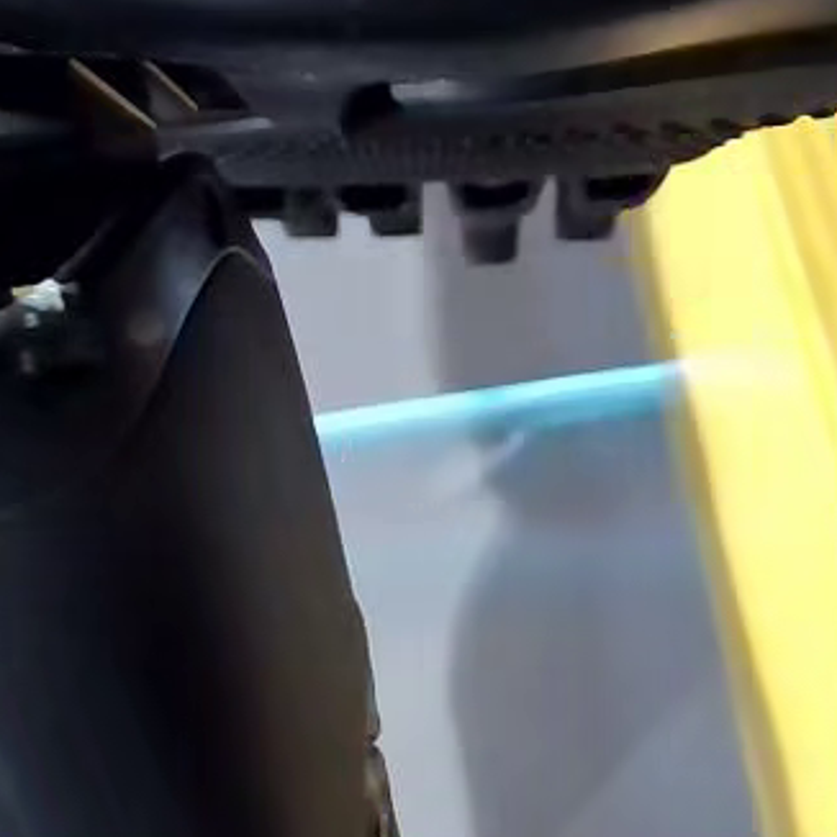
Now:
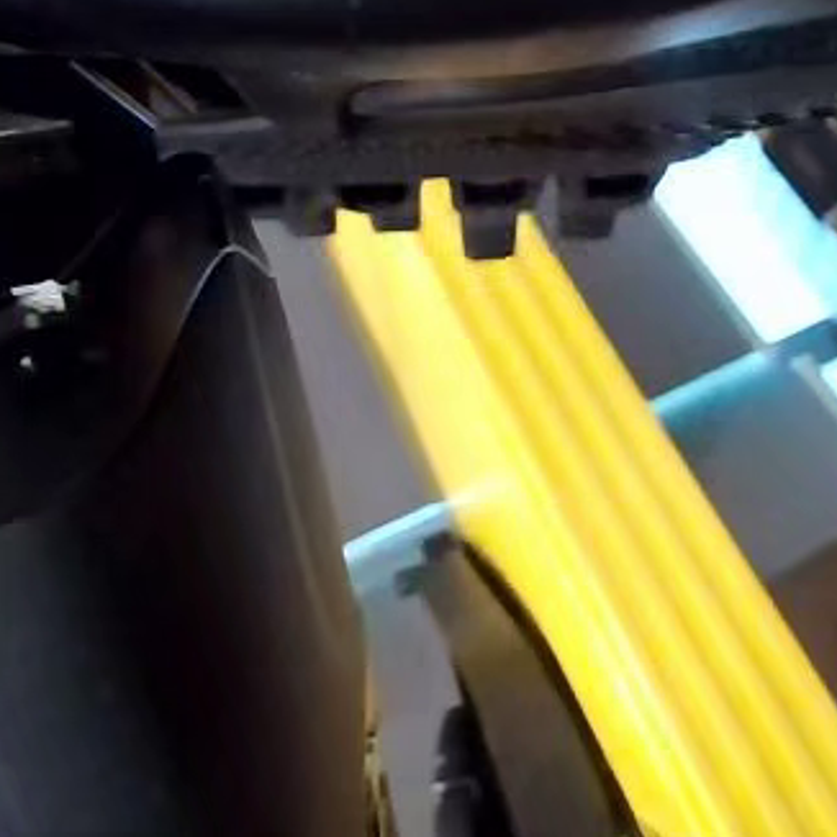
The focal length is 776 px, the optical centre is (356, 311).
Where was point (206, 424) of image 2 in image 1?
on the gripper
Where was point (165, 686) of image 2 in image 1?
on the gripper
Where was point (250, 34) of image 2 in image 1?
on the gripper
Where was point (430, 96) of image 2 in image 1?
on the gripper
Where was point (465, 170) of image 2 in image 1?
on the gripper
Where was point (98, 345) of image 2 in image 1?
on the gripper
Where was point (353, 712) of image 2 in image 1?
on the gripper
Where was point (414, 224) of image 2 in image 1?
on the gripper
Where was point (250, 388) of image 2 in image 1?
on the gripper
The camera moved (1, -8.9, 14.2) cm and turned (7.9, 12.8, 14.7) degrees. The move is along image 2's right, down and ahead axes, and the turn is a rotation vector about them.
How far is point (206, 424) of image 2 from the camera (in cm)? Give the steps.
In image 1: it moves with the camera, so can't triangulate
Depth by eye ≈ 6.6 cm
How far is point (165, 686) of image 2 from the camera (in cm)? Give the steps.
In image 1: it moves with the camera, so can't triangulate
Depth by eye ≈ 6.3 cm
